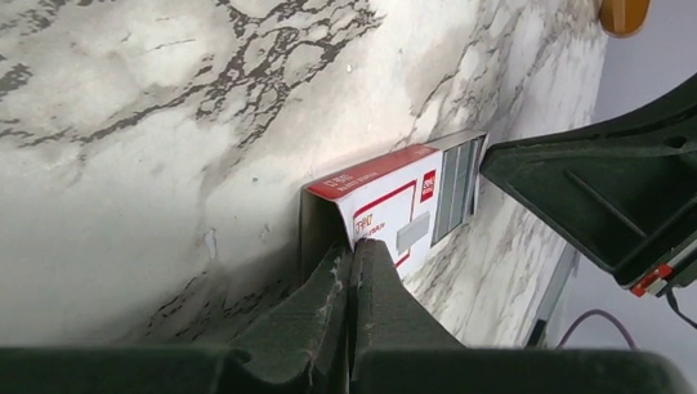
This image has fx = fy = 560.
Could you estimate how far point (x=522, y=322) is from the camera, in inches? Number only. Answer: 20.7
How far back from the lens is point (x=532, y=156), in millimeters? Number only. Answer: 237
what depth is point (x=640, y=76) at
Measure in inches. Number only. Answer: 25.8
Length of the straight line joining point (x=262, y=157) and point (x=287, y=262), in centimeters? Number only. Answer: 3.1
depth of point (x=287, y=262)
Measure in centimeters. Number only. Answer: 14.2
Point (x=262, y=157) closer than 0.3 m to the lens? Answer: Yes
